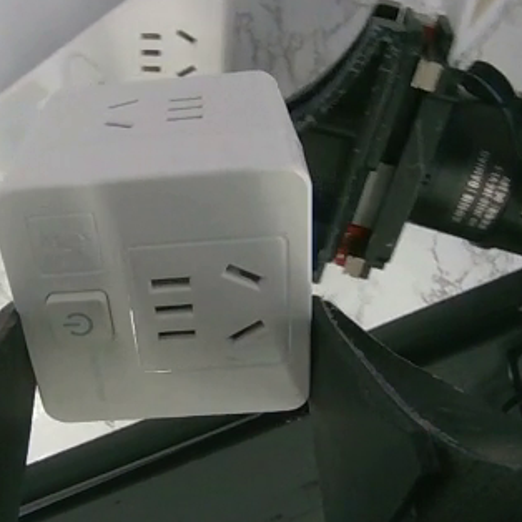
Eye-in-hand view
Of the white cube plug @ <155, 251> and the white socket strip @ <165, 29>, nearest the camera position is the white cube plug.
